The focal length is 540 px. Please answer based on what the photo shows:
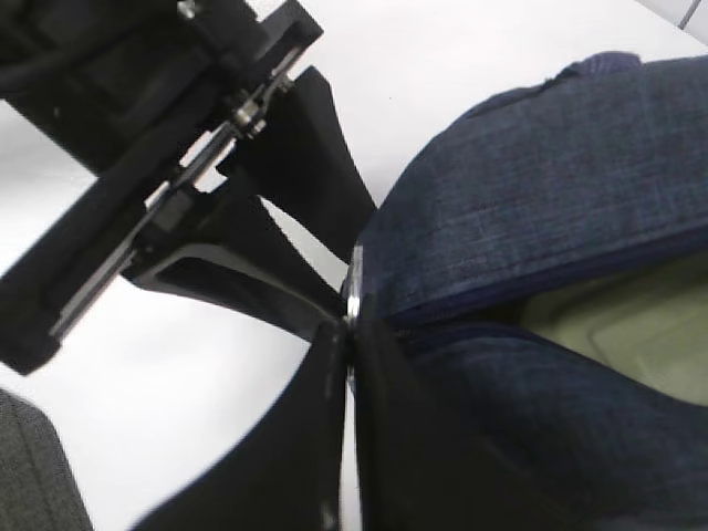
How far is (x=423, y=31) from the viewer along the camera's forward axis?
0.49 m

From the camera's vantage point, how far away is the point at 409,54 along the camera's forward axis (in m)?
0.47

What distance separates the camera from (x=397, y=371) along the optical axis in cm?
9.4

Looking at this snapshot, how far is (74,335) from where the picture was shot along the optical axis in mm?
312

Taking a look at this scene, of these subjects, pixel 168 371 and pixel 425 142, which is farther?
pixel 425 142

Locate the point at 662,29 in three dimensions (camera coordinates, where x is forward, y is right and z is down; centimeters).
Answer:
(50.2, 28.0, -19.9)

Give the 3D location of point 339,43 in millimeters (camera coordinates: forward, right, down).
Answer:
(481, -15, -178)

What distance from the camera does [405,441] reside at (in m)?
0.07

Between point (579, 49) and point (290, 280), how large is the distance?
42.3 cm

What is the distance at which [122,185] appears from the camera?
0.445ft

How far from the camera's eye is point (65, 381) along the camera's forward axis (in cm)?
29.7

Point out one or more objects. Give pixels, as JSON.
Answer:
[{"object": "lunch box", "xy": [621, 321]}]

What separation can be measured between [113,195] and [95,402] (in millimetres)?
199

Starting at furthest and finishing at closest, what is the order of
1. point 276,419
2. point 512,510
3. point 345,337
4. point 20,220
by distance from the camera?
point 20,220 > point 345,337 > point 276,419 > point 512,510

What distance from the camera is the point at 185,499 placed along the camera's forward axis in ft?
0.20

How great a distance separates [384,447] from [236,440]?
22.8 cm

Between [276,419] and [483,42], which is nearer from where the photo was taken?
[276,419]
